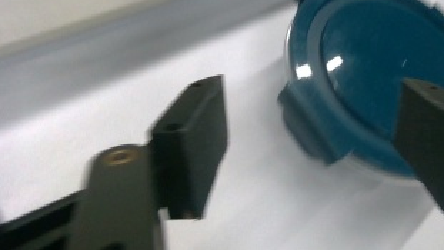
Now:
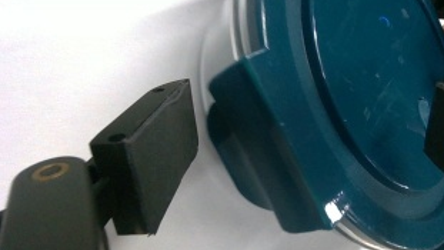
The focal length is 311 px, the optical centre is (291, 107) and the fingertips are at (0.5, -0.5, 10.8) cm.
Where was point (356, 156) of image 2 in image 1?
[368, 130]
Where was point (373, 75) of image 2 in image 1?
[381, 82]
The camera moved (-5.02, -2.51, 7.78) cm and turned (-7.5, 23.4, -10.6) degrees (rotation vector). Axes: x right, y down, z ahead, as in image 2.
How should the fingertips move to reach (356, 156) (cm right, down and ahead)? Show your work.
Match in image 1: (368, 130)
Lens distortion: small
Without the rotation = (368, 130) rotated by (7.5, -23.4, 10.6) degrees = (238, 91)
Shift in x = 238 − 356 = -118 px
Pixels from centre = 238 − 291 = -53 px
Depth = (focal length × move right − pixels from centre × move ahead) / shift = (311 × (-5.02) − (-53) × 7.78) / (-118) = (-1561.22 − (-412.34)) / (-118) = -1148.88 / (-118) = 9.7 cm
Right of the camera = (x − centre x) × depth / focal length = (356 − 291) × 9.7 / 311 = 2.0 cm
Down from the camera = (y − centre y) × depth / focal length = (156 − 107) × 9.7 / 311 = 1.5 cm
From the fingertips = (right, down, depth) − fingertips = (2.0, 1.5, 9.7) − (0.5, -0.5, 10.8) = (1.5, 2.0, -1.1) cm
Between the fingers? maybe
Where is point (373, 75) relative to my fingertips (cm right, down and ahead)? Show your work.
Match in image 1: (381, 82)
Lens distortion: small
Without the rotation = (381, 82) rotated by (7.5, -23.4, 10.6) degrees = (259, 47)
Shift in x = 259 − 373 = -114 px
Pixels from centre = 259 − 291 = -32 px
Depth = (focal length × move right − pixels from centre × move ahead) / shift = (311 × (-5.02) − (-32) × 7.78) / (-114) = (-1561.22 − (-248.96)) / (-114) = -1312.26 / (-114) = 11.5 cm
Right of the camera = (x − centre x) × depth / focal length = (373 − 291) × 11.5 / 311 = 3.0 cm
Down from the camera = (y − centre y) × depth / focal length = (75 − 107) × 11.5 / 311 = -1.2 cm
From the fingertips = (right, down, depth) − fingertips = (3.0, -1.2, 11.5) − (0.5, -0.5, 10.8) = (2.5, -0.7, 0.7) cm
Between the fingers? maybe
